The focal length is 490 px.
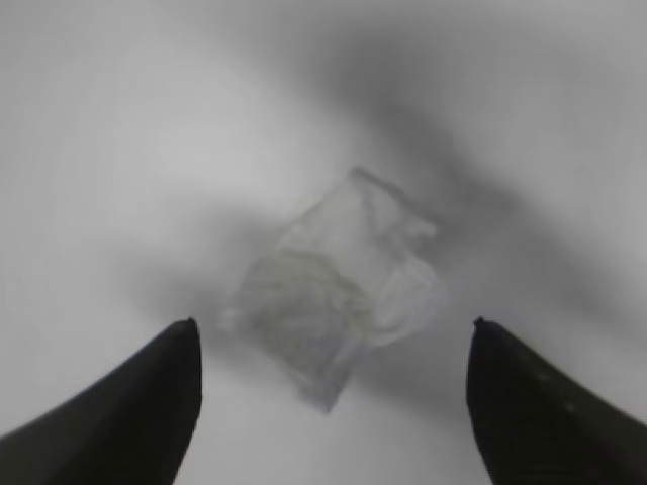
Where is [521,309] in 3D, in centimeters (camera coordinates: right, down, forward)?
(6.4, 2.7, 16.4)

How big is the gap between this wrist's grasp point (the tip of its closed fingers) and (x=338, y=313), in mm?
38

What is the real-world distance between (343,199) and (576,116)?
2.99 inches

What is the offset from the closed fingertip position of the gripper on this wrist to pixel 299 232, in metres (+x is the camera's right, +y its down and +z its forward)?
(-0.011, -0.031, 0.035)

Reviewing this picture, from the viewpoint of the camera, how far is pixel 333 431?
16.8 cm

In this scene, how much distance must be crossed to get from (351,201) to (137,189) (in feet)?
0.213

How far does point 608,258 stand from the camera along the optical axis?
0.532 feet

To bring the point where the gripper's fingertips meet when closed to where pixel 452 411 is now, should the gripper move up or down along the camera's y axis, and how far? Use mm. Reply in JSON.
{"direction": "down", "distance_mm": 30}

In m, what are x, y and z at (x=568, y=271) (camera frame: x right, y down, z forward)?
(0.079, 0.014, 0.162)

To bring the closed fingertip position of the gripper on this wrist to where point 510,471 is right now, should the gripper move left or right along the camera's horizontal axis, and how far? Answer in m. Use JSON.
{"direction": "right", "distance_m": 0.034}

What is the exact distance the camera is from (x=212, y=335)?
6.36 inches

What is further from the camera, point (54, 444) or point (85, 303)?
point (85, 303)

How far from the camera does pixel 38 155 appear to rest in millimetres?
148

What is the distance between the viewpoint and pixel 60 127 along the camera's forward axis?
0.483 feet

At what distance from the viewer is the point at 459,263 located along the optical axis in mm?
159

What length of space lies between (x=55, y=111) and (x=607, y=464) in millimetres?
156

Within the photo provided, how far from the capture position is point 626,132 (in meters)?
0.155

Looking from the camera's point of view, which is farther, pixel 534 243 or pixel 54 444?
pixel 534 243

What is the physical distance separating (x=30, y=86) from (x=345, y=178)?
9.6 centimetres

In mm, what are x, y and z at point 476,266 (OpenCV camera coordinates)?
(48, 12, 160)

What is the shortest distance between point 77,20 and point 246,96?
0.170 ft

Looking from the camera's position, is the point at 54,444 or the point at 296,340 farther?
the point at 296,340

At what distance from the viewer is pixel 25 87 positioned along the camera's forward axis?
0.145 meters

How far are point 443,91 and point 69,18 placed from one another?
11.1 cm

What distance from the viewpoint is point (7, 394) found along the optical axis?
15.9 centimetres
